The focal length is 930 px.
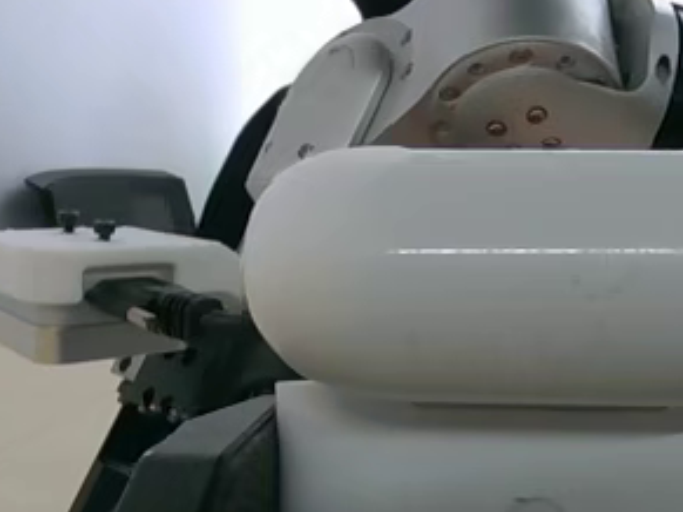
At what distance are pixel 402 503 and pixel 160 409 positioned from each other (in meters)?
0.131

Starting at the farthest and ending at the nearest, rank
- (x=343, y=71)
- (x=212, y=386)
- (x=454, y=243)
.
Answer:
(x=343, y=71) > (x=212, y=386) > (x=454, y=243)

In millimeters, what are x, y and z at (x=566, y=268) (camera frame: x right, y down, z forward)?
(19, 1, 77)

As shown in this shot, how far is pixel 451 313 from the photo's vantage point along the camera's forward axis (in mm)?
78

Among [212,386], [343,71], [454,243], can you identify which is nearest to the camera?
[454,243]

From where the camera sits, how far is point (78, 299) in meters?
0.197

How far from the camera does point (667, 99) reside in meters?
0.239

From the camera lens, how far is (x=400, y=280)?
0.079m

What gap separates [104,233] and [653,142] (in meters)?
0.141

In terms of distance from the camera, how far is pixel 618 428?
0.080 meters

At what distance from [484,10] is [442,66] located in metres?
0.017

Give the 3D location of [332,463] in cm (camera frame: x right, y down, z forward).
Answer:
(-0.1, 1.9, 8.5)

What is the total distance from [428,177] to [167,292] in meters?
0.124

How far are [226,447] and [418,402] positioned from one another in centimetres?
1.8

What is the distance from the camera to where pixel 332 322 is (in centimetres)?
8.1

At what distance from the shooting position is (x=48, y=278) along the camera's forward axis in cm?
19.5

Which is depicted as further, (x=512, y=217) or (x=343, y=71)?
(x=343, y=71)

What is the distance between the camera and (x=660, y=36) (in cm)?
23.7

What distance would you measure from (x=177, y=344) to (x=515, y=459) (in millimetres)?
129

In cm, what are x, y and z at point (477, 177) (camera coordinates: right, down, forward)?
(1.2, -0.7, 8.4)

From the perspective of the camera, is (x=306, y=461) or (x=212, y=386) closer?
(x=306, y=461)

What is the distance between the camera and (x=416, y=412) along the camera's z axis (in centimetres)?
8.5
